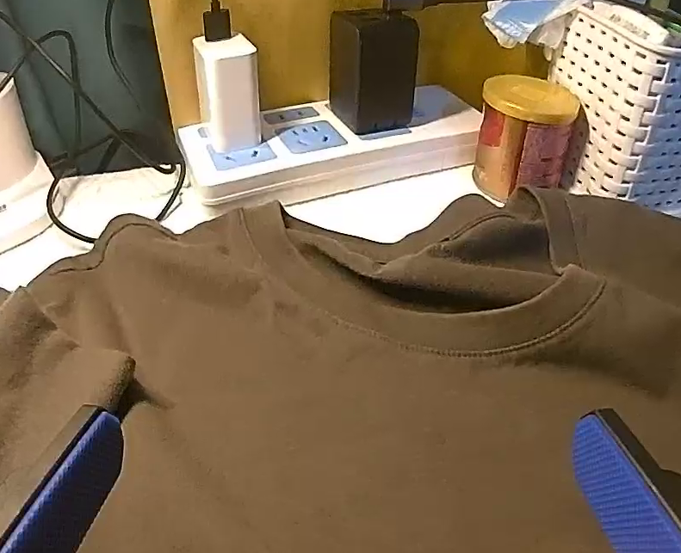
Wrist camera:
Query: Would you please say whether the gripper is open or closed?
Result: The gripper is open, with its two blue-padded jaws spread apart.
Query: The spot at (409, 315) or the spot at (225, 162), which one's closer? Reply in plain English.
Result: The spot at (409, 315) is the nearer one.
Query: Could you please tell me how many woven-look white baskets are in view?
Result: There is one woven-look white basket in view.
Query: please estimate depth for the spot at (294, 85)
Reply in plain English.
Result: Its depth is about 31.0 cm.
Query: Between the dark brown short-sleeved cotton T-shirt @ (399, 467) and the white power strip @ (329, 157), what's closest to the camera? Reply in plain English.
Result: It's the dark brown short-sleeved cotton T-shirt.
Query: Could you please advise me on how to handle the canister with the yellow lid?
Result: Please grip it gently around its sides and keep it upright, rather than lifting it by the lid.
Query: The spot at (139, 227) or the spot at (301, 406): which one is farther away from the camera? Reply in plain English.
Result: That's the spot at (139, 227).
